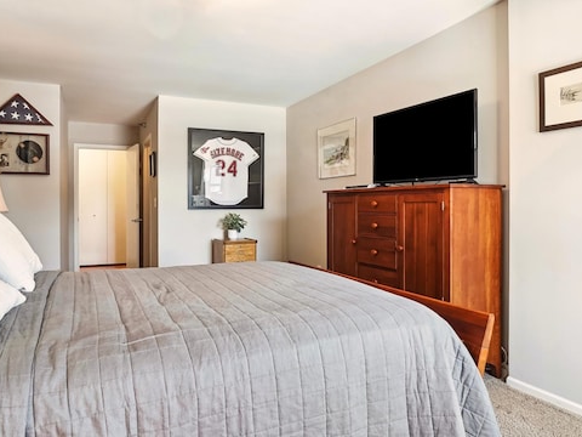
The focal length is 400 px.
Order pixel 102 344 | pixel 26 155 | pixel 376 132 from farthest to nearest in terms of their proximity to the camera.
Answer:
pixel 26 155 > pixel 376 132 > pixel 102 344

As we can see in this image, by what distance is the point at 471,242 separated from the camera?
8.00ft

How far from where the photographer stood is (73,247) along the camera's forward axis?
595cm

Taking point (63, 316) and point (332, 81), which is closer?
point (63, 316)

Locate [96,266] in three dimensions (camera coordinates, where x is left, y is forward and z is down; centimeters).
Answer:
(360, 730, 88)

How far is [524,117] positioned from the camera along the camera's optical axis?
7.98ft

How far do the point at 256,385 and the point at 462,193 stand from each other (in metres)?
1.83

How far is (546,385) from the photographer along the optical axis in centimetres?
234

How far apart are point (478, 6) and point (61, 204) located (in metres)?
4.39

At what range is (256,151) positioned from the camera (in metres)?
5.29

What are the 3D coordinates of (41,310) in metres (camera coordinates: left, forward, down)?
(0.83, 1.31, 0.30)

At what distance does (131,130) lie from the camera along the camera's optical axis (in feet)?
21.4

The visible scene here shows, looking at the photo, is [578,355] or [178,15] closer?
[578,355]

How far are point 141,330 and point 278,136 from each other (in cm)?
457

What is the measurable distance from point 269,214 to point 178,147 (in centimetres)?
146

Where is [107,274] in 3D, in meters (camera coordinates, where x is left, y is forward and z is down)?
(0.94, 2.02, 0.29)

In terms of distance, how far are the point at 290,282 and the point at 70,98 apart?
4.37 metres

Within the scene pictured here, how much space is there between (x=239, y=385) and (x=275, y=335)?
0.55ft

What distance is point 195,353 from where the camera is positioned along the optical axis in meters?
1.01

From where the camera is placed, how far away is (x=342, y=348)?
1155 millimetres

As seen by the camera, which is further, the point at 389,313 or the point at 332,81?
the point at 332,81

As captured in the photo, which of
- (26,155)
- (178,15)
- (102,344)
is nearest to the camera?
(102,344)

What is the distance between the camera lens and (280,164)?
5447 millimetres
